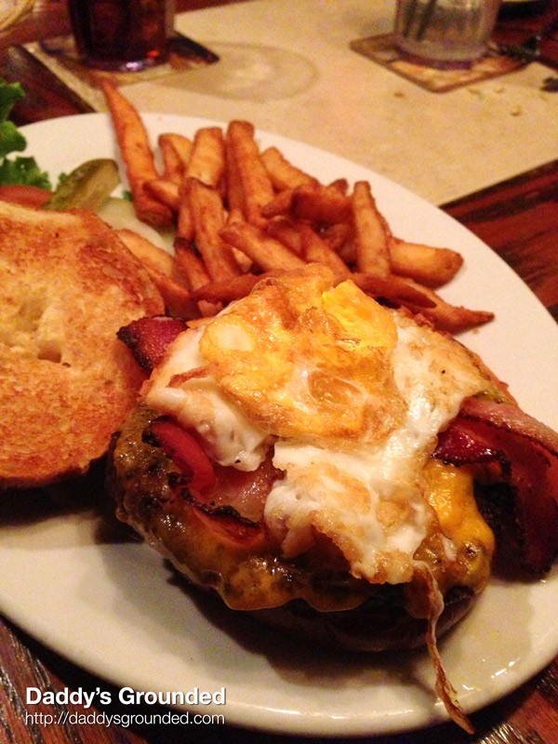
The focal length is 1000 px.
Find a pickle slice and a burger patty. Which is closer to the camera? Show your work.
Pickle slice: at (86, 186), depth ≈ 39.0 cm
Burger patty: at (258, 559), depth ≈ 26.2 cm
Depths: 26.2 < 39.0
Answer: burger patty
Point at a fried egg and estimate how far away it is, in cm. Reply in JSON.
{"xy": [325, 411], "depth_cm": 27.2}
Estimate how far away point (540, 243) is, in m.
0.448
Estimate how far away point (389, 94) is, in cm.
58.4
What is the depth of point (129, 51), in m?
0.553
